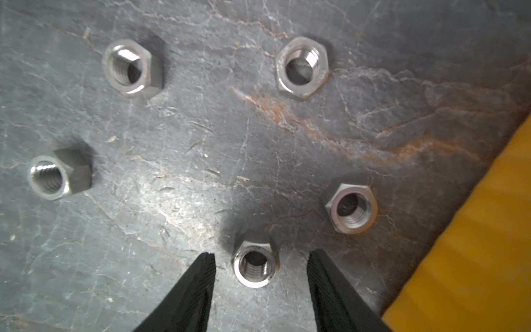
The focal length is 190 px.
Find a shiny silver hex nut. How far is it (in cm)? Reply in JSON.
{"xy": [133, 69], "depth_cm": 10.0}
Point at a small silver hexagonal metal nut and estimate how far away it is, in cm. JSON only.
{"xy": [59, 175], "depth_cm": 10.4}
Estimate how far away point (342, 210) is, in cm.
10.5
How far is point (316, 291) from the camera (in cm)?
8.1
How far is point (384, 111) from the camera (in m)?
0.098
